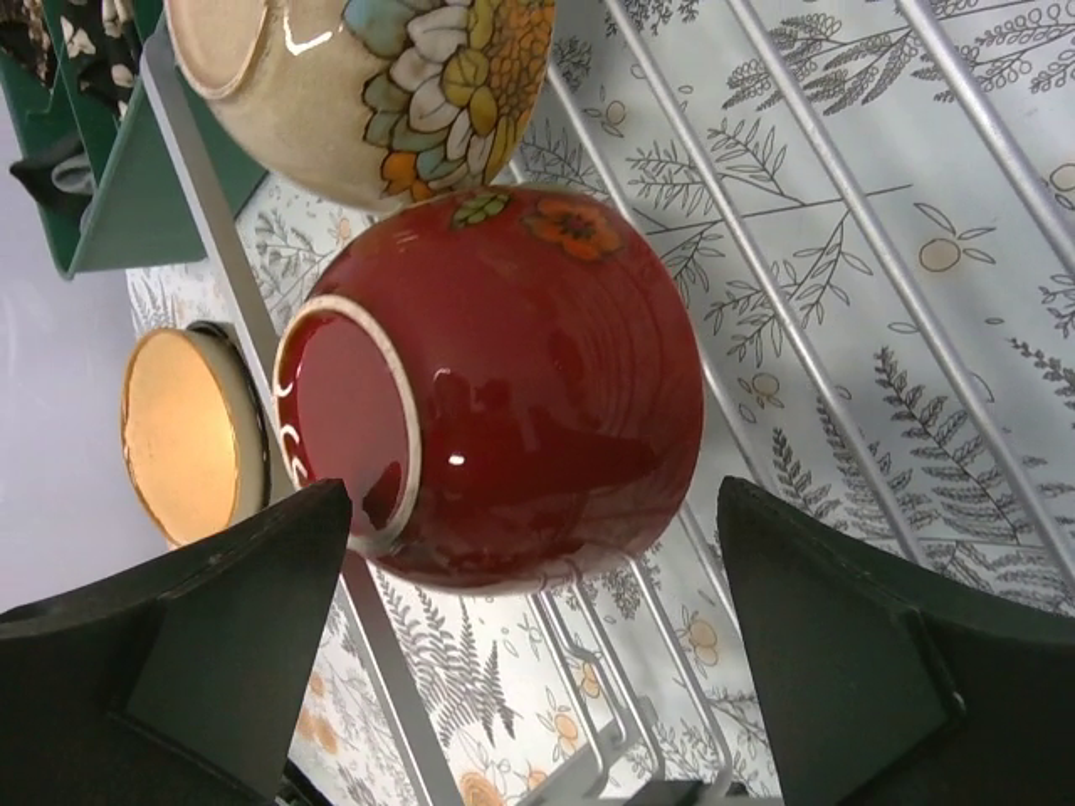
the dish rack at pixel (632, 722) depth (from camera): 25.5 centimetres
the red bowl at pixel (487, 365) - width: 10.6 centimetres
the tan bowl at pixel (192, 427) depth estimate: 31.3 centimetres
